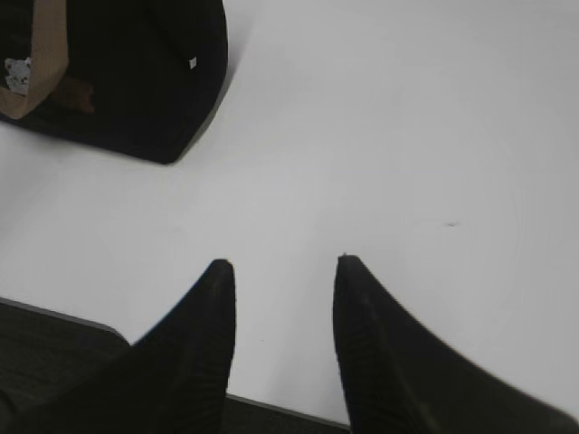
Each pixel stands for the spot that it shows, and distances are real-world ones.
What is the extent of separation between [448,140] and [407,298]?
0.163m

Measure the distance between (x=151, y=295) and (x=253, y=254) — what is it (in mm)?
85

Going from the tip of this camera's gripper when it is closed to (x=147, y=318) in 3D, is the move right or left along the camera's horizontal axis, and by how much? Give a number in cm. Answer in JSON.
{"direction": "left", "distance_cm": 10.9}

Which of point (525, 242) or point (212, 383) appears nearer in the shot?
point (212, 383)

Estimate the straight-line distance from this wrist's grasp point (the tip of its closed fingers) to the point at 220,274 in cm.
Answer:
2.4

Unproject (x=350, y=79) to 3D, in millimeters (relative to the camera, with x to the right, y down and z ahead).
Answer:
(61, -125, 459)

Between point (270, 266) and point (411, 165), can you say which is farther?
point (411, 165)

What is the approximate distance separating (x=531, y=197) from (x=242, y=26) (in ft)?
1.126

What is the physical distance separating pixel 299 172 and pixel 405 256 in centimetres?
11.9

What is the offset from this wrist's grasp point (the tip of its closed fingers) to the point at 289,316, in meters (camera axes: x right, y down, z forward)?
(-0.001, 0.063, 0.219)

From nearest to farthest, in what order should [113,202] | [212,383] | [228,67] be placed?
[212,383] < [113,202] < [228,67]

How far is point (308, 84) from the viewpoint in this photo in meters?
0.456

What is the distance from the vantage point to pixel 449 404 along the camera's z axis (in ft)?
0.200

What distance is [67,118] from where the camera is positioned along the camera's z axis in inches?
15.67

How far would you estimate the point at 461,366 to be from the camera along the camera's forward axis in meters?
0.073

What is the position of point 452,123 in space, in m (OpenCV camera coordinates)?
(0.156, -0.075, 0.430)

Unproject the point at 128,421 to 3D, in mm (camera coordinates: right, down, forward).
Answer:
(-20, 27, 55)

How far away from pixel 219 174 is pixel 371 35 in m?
0.236

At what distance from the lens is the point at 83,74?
0.359 meters

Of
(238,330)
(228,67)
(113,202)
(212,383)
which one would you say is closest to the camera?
(212,383)

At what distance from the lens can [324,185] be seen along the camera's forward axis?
15.62 inches

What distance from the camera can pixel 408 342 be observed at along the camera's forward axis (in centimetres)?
8.0

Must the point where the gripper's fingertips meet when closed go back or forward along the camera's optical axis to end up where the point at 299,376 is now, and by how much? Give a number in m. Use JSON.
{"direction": "forward", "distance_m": 0.197}

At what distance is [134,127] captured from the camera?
39.2 cm

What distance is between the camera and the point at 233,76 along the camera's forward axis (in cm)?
46.2

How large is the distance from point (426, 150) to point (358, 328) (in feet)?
1.140
